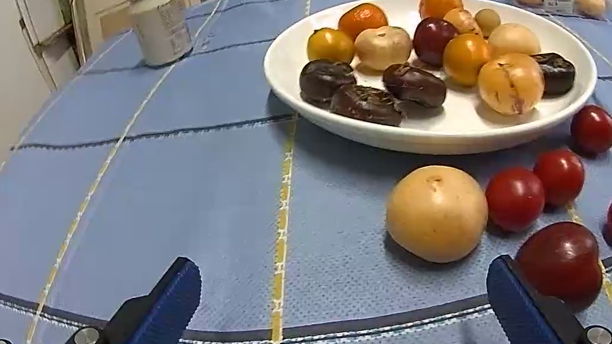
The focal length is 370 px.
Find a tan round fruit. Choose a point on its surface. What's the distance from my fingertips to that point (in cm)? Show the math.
Where the fingertips would meet: at (344, 252), depth ~ 13.1 cm
Tan round fruit: at (437, 210), depth ~ 14.5 cm
Ahead = object depth - fingertip depth = 14.5 - 13.1 = 1.4 cm
Right of the fingertips ~ 3.8 cm
Down from the fingertips ~ -1.3 cm
Straight-line distance = sqrt(ahead**2 + right**2 + down**2) = sqrt(1.4**2 + 3.8**2 + (-1.3)**2) = 4.3 cm
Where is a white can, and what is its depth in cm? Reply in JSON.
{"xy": [155, 11], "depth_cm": 34.9}
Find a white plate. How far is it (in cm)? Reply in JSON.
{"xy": [467, 118], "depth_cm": 23.1}
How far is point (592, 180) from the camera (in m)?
0.187
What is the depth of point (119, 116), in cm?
30.8
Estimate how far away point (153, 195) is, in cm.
22.1
